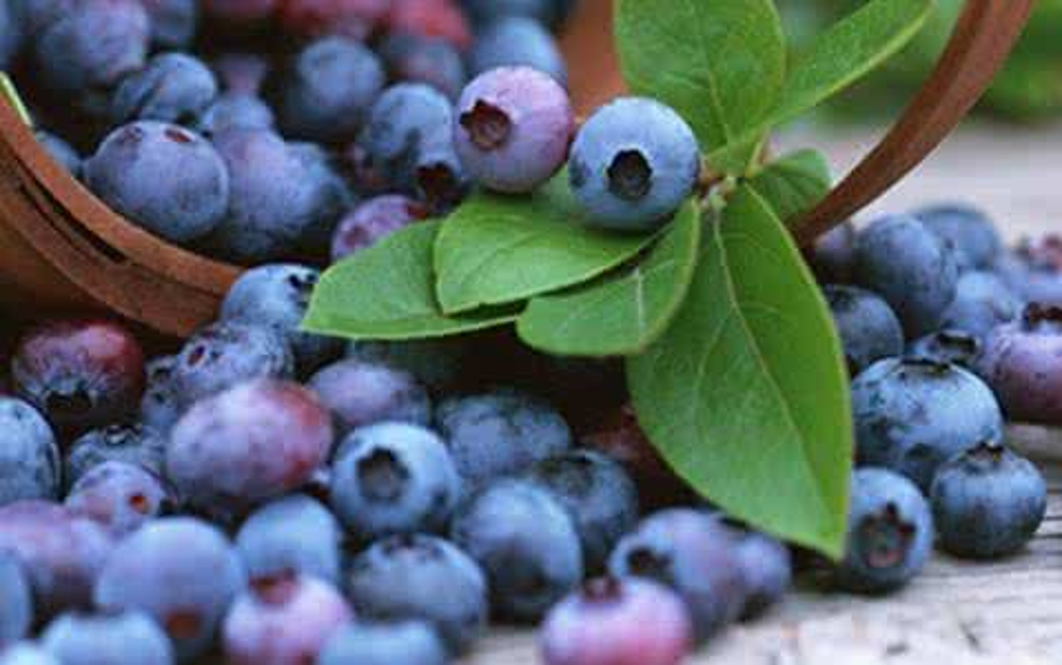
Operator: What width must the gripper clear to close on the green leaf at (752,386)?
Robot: 2.1 centimeters
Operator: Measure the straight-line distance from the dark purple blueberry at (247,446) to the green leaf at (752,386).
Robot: 5.1 centimeters
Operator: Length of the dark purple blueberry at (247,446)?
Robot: 1.7 centimeters
